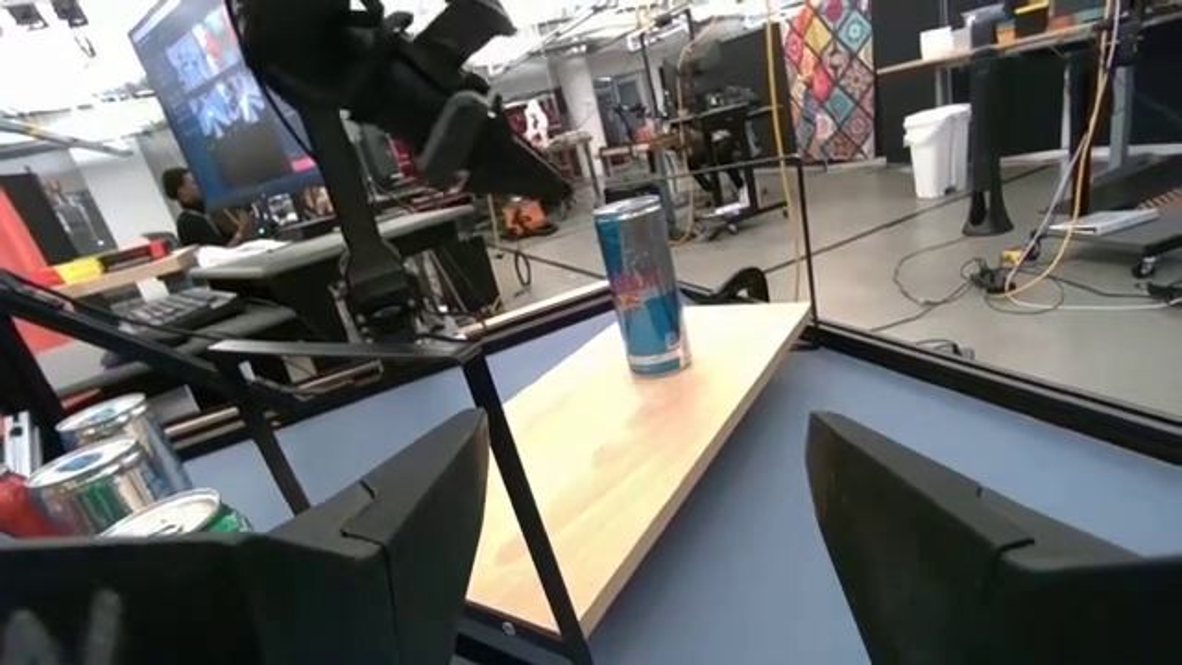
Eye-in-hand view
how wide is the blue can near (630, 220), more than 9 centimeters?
Nope
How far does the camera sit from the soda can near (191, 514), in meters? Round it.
It's about 0.27 meters away.
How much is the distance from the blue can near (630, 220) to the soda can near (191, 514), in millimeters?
I'd say 323 millimeters.
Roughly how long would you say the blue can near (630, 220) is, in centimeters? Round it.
Around 14 centimeters, longest side.
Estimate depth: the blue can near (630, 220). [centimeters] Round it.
45 centimeters, roughly.
